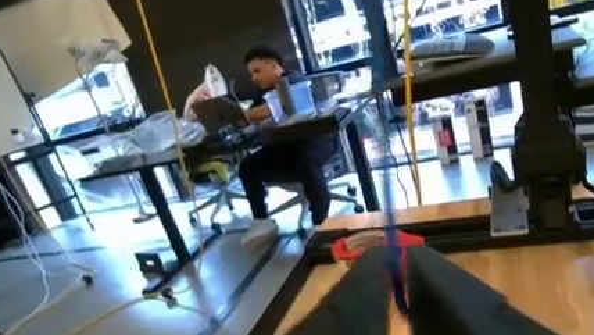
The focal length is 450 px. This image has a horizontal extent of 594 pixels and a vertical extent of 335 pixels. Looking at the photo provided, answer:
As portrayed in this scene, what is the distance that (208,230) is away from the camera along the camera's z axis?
360.9 centimetres

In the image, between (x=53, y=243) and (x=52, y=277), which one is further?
(x=53, y=243)

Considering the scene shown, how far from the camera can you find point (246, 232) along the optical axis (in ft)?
11.11

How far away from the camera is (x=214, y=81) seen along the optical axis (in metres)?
3.62

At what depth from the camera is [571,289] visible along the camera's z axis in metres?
0.48

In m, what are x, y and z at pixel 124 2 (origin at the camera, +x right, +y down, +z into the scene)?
(-1.398, -1.348, 3.906)

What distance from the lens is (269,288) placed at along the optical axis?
8.207 feet

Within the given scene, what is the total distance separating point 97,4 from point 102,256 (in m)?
2.10

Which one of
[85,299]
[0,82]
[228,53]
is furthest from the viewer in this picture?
[0,82]

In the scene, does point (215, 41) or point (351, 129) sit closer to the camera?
point (351, 129)

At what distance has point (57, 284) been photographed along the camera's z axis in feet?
11.58

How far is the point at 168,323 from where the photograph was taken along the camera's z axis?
8.125 ft

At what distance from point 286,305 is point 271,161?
2.37 metres

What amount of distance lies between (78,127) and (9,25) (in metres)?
1.05

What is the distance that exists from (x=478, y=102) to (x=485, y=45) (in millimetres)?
2384

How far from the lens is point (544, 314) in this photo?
460mm

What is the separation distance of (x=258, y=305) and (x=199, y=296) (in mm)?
479

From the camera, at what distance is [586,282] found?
483 millimetres

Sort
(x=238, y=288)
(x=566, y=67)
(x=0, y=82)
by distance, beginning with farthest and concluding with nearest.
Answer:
(x=0, y=82)
(x=238, y=288)
(x=566, y=67)

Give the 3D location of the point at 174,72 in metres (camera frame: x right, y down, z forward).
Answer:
(-0.995, -0.772, 3.864)

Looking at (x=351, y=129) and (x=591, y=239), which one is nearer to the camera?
(x=591, y=239)

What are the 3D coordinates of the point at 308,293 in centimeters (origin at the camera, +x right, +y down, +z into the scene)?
(1.9, 18.7, 66.0)

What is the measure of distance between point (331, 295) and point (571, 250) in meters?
0.60
